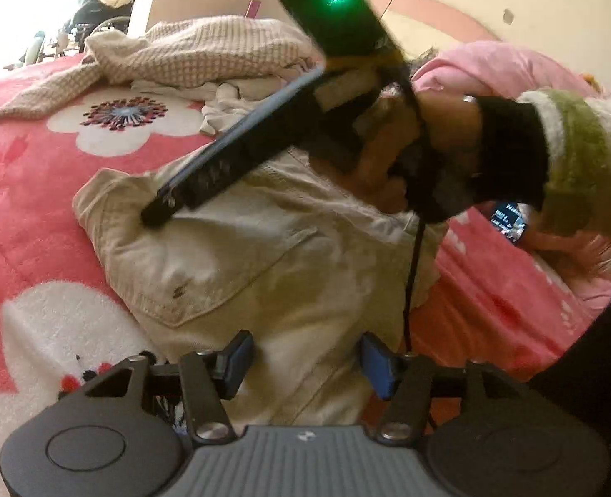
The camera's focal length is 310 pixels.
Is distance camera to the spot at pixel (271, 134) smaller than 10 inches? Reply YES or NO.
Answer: YES.
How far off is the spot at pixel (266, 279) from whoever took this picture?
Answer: The camera is 176 millimeters from the spot at pixel (266, 279).
